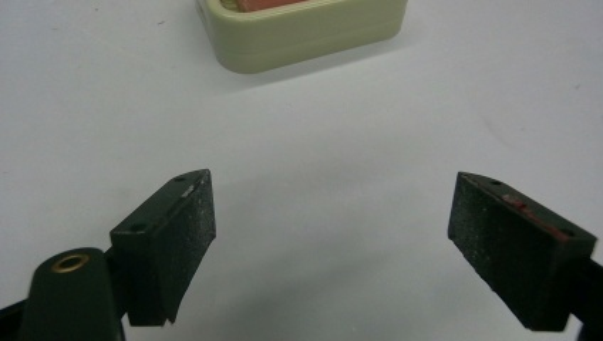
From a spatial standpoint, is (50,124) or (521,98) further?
(521,98)

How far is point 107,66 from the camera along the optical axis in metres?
0.175

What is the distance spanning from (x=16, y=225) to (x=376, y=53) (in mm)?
202

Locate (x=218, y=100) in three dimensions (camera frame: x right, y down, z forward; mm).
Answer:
(-45, -38, 167)

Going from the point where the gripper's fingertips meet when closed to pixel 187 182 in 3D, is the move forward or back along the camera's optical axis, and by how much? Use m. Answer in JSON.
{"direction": "back", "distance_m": 0.027}

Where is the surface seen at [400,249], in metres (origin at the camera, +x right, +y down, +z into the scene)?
(0.043, 0.034, 0.134)

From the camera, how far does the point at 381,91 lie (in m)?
0.176

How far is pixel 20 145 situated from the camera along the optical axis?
0.489ft

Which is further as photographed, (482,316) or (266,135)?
(266,135)

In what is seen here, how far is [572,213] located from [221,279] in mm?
165

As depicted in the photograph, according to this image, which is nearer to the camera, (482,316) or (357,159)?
(482,316)

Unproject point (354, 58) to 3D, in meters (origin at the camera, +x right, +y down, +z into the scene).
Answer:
(0.032, -0.068, 0.187)

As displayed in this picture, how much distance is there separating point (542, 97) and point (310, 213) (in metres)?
0.156

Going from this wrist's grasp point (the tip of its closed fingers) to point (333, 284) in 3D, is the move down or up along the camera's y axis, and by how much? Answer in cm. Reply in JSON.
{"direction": "down", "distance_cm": 3.9}

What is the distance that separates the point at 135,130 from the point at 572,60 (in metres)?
0.265

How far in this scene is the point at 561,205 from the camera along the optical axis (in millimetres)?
148

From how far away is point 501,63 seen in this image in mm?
192

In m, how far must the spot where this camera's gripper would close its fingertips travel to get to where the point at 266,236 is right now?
0.039

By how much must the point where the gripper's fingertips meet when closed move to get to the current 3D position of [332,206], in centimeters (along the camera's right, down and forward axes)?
(0.4, 0.9, 2.8)

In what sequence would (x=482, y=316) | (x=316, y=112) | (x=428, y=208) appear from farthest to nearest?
(x=316, y=112) → (x=428, y=208) → (x=482, y=316)

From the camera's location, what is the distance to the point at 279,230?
0.445 feet

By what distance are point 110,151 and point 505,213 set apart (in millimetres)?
163

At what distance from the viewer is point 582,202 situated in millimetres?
149

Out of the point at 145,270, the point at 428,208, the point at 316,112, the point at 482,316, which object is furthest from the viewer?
the point at 316,112

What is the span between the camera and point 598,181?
155mm

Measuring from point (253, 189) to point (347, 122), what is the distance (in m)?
0.061

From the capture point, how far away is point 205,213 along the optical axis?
0.090 metres
